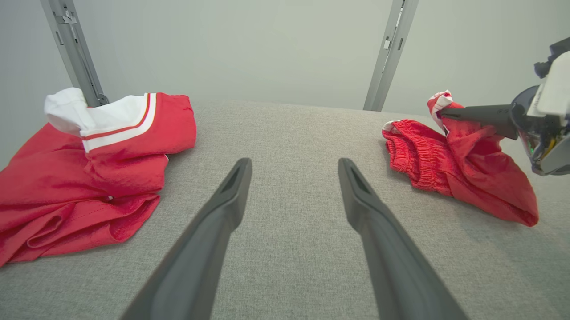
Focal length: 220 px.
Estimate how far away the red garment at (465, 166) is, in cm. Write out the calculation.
Physical size ~ 8.8 cm
Endpoints: (444, 194), (495, 130)
Size in the image = sqrt((495 - 444)**2 + (194 - 130)**2) = 82 px
Depth = focal length * physical size / size in the image = 220 * 8.8 / 82 = 23.6 cm
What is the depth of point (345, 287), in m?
0.183
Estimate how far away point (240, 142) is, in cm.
33.0
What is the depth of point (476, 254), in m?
0.209
